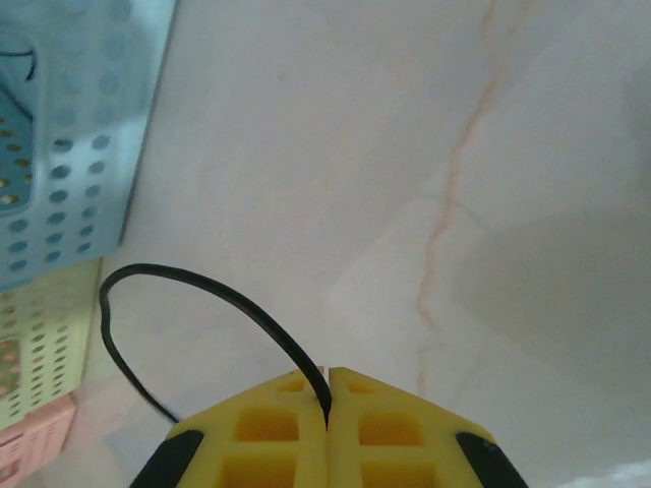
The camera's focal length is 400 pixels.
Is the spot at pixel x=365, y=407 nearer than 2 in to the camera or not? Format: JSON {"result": false}
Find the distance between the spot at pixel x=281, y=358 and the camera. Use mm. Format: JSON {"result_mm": 162}
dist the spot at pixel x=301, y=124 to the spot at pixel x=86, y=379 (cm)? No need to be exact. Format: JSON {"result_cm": 35}
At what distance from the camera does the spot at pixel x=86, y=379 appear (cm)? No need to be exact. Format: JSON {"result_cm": 36}
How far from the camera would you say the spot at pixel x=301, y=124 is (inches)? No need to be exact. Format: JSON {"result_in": 5}
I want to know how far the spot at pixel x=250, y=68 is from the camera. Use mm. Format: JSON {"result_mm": 136}
